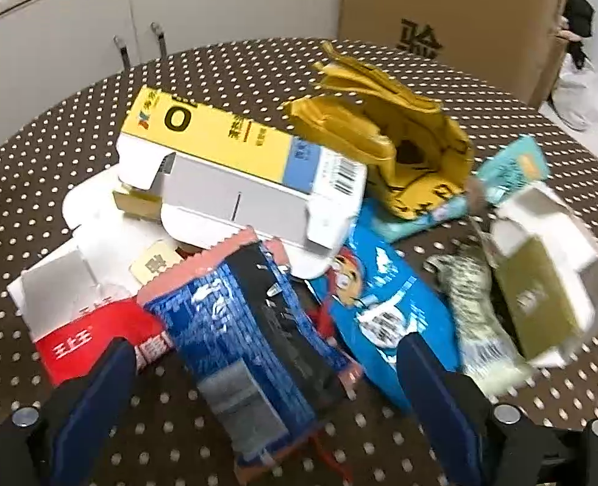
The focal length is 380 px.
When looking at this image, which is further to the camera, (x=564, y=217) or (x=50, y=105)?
(x=50, y=105)

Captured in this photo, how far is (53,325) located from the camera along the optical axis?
122mm

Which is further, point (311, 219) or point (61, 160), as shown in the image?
point (61, 160)

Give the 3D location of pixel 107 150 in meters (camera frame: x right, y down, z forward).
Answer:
(-0.122, -0.060, 0.215)

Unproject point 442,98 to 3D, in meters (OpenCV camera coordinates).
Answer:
(0.120, -0.118, 0.279)

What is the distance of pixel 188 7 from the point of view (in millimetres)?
548

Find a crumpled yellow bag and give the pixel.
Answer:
(393, 136)

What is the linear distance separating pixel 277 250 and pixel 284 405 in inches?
2.18

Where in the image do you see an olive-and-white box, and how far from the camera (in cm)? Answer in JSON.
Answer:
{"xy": [551, 283], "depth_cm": 12.9}

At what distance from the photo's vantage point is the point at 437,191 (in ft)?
0.587

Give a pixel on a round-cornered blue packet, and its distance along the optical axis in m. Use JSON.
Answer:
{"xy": [387, 313], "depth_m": 0.152}

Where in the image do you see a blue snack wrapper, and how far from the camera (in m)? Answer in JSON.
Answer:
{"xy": [259, 344], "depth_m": 0.110}

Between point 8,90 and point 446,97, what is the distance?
22.93 inches

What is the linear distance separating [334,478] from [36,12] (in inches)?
24.38

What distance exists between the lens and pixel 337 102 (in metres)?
0.180

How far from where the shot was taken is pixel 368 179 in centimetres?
16.5

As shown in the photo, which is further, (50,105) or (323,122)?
(50,105)

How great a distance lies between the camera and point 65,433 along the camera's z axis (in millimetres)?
61

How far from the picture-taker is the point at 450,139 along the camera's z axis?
164mm

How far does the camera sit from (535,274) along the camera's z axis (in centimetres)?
13.8

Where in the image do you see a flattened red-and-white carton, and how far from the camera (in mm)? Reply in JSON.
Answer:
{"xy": [82, 313], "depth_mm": 129}

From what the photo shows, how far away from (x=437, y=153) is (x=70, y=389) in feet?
0.615

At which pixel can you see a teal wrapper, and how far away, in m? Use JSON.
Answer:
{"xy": [509, 173], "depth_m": 0.197}
